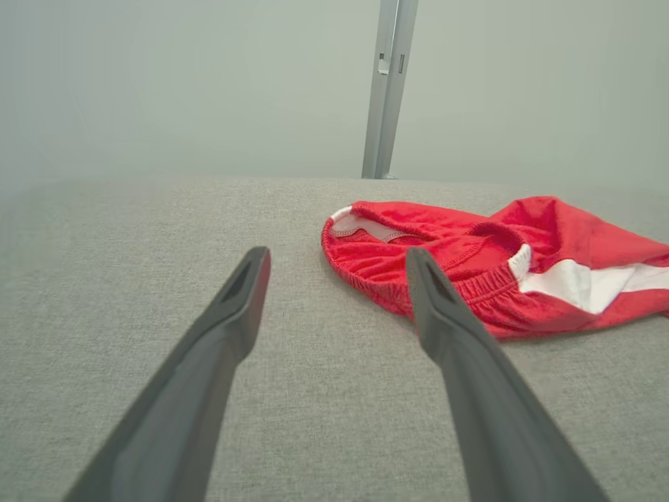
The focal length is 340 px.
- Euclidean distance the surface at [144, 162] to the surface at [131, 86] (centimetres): 15.7
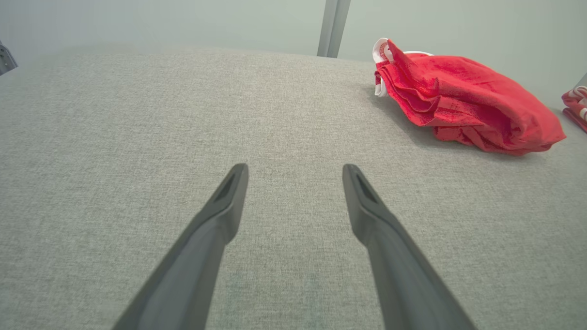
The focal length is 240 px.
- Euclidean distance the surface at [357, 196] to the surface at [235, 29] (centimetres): 72.7
